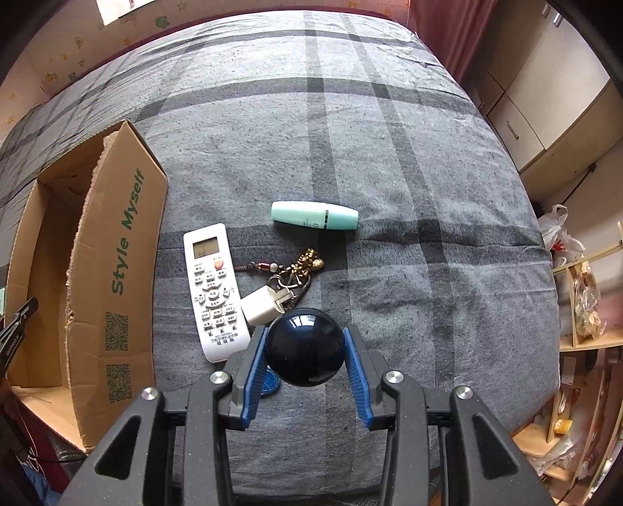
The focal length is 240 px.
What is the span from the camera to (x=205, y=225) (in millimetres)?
244

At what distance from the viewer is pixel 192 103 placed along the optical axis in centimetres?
30.3

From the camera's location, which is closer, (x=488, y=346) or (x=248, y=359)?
(x=248, y=359)

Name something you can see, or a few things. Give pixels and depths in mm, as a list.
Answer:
- box [117,272]: 160 mm
- mint tube [314,216]: 230 mm
- white remote [213,289]: 214 mm
- small white plug [263,308]: 202 mm
- blue tag [271,382]: 199 mm
- glossy dark ball [303,345]: 94 mm

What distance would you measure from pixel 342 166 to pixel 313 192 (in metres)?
0.053

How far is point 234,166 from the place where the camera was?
0.871 feet

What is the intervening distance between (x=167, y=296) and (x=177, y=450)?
170mm

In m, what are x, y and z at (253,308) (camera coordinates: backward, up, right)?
(-0.204, -0.033, -0.047)

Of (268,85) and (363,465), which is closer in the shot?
(363,465)

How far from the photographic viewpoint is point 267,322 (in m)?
0.207

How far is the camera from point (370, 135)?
0.286 m

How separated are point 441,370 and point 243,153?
34.1 centimetres

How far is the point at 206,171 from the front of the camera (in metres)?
0.262

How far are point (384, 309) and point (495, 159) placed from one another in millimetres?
337

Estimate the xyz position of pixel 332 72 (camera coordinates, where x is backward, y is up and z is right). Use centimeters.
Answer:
(-33.2, 37.0, 4.8)

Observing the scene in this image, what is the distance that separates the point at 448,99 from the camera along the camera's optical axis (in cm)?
32.3

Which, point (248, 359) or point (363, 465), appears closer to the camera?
point (248, 359)

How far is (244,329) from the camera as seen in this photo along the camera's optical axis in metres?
0.205
